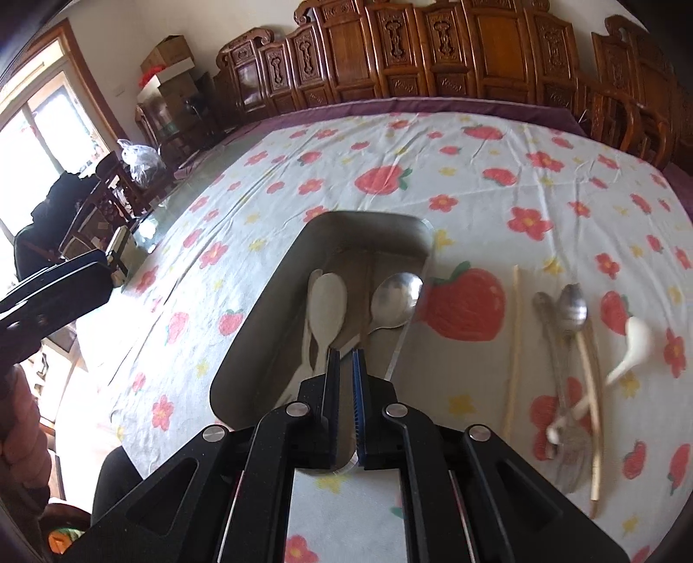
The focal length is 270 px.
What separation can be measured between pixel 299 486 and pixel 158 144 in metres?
1.956

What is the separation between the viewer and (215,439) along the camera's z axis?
6.2 centimetres

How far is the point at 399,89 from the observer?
0.939 meters

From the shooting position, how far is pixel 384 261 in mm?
264

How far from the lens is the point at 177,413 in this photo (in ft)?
0.746

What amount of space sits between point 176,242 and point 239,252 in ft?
0.697

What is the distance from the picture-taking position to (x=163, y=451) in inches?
7.95

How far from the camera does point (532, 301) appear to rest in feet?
0.638

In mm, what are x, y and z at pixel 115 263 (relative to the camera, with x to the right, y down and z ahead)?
(-507, -65, 426)

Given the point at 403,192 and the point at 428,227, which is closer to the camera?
the point at 428,227

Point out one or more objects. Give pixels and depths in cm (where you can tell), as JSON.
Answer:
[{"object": "single chopstick", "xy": [515, 347], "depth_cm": 17.9}, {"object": "window", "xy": [39, 130]}, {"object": "wooden spoon", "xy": [327, 303], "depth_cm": 23.3}]

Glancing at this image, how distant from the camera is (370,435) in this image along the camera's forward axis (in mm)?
72

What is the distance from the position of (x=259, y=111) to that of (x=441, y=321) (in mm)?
1734

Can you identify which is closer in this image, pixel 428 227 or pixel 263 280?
pixel 428 227

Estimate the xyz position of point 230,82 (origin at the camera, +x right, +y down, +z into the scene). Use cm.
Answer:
(-76.0, -139.3, 123.9)

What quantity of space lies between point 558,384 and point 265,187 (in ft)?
1.666

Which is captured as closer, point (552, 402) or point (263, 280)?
point (552, 402)

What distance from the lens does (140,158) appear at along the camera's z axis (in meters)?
1.212
